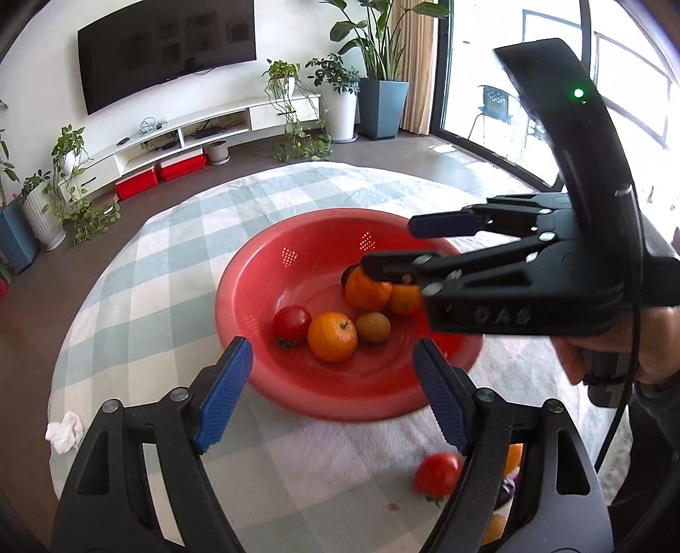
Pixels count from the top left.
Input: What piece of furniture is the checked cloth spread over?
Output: Table
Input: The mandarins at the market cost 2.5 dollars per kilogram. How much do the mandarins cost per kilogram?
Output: 2.5 dollars
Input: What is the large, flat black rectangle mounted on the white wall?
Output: A television
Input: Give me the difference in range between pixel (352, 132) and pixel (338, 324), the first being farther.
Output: 1.768 meters
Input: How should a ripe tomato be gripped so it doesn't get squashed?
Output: Gently, with light pressure
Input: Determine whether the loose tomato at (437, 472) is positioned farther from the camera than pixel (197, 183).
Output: no
